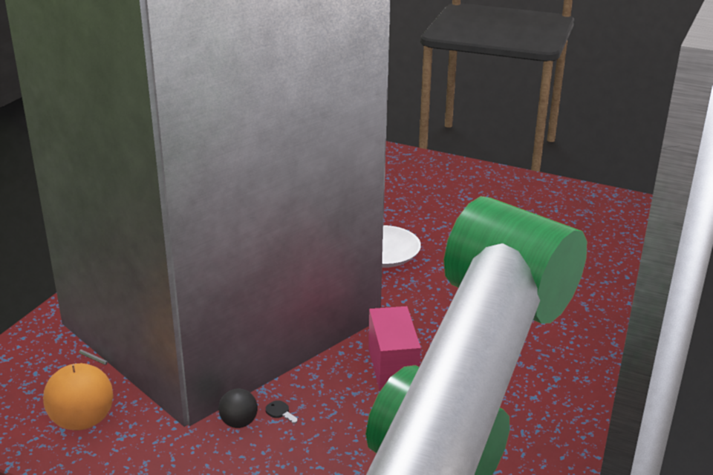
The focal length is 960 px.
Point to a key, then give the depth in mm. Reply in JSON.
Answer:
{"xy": [279, 411], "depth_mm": 1110}

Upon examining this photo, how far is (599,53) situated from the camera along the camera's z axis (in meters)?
4.268

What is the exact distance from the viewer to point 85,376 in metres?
1.059

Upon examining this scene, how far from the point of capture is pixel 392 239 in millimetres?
1442

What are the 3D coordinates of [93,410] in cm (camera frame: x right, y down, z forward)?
(-29.0, 19.1, 105.3)

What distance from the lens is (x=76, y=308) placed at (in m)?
1.205

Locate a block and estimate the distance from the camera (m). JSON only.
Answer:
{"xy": [392, 342], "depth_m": 1.132}

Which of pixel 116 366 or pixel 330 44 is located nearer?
pixel 330 44

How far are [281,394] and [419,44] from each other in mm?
3395

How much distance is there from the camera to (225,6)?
0.905 m

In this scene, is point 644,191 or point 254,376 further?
point 644,191

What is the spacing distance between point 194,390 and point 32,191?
220.0 cm

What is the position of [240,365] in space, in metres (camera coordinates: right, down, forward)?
(-0.135, 0.149, 1.113)

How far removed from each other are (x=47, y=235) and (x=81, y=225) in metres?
0.109

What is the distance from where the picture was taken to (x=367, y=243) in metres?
1.195

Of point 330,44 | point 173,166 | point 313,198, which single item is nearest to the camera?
point 173,166

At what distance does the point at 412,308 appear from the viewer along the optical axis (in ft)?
4.269

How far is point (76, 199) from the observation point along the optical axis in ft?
3.568

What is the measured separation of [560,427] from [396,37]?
3.525 meters
